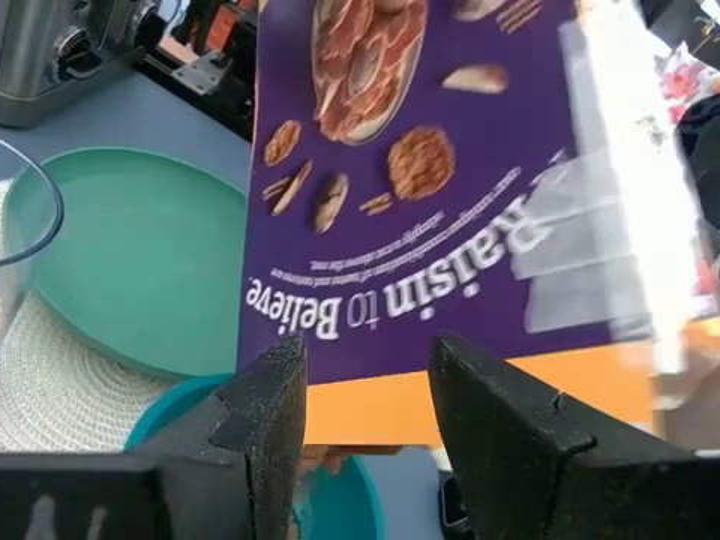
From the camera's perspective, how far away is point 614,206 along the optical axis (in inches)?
5.91

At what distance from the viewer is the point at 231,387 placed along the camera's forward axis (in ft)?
0.24

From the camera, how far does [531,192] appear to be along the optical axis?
169 mm

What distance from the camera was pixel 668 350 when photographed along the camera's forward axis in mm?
134

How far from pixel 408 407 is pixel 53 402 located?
0.759 ft

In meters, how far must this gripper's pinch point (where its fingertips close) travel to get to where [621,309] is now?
0.08

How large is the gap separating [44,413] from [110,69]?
42.3cm

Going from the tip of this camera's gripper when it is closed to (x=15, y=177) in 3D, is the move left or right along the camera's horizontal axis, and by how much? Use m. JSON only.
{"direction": "left", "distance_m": 0.153}

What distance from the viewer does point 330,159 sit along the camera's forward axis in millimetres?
249

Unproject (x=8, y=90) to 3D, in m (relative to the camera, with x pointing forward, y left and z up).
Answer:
(0.397, 0.306, 0.156)

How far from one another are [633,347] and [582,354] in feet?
0.04

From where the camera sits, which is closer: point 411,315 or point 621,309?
point 621,309

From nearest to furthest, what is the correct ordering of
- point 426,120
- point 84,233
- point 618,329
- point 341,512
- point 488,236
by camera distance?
point 618,329 < point 488,236 < point 426,120 < point 341,512 < point 84,233

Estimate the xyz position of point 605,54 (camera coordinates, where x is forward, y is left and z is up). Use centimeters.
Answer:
(16.5, -7.9, 7.0)

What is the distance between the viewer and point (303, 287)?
0.23m

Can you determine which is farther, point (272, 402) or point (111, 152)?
point (111, 152)

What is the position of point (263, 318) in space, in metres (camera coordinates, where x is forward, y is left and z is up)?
(0.249, 0.050, -0.025)

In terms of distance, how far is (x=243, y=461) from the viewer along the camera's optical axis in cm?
5.4

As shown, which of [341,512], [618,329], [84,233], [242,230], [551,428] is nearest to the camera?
[551,428]

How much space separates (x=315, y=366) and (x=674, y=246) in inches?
5.46

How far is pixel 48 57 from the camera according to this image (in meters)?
0.40

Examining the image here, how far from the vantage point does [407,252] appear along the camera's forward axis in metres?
0.20

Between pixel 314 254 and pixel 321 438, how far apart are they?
86 mm

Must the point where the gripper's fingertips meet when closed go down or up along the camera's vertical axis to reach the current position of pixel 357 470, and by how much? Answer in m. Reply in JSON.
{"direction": "down", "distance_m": 0.105}

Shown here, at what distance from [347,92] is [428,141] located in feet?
0.23

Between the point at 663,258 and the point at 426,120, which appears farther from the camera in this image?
the point at 426,120

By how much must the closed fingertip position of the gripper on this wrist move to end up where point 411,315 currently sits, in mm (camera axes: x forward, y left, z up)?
(80, -18, 3)
